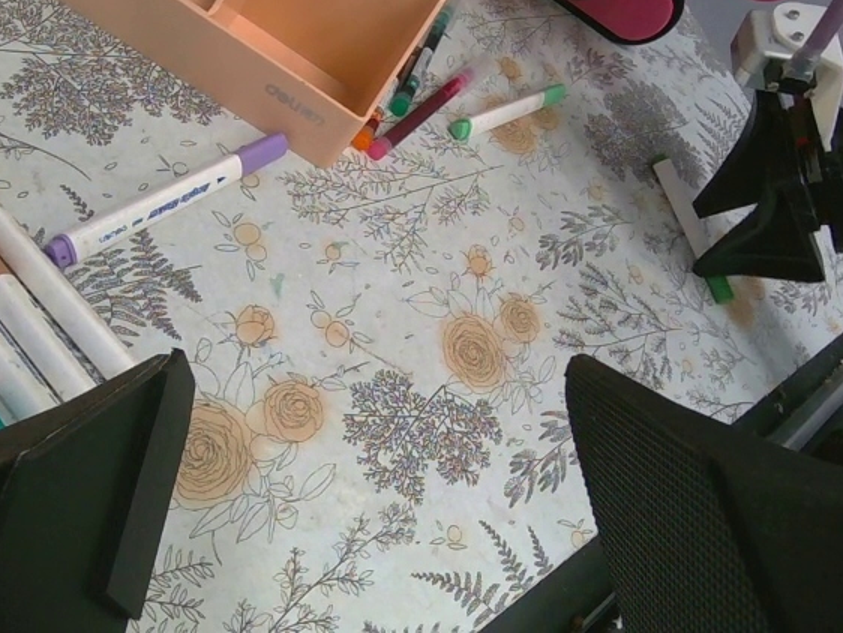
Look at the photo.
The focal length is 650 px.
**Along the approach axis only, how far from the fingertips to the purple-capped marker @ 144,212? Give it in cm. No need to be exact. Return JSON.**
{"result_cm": 11}

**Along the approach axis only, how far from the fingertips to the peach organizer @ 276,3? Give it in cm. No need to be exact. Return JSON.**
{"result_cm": 24}

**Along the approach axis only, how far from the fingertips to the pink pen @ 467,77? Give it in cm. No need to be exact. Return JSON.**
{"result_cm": 28}

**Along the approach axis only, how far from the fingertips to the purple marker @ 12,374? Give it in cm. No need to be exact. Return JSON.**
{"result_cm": 3}

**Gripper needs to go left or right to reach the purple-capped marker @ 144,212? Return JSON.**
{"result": "left"}

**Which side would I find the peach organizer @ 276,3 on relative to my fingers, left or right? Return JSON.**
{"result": "left"}

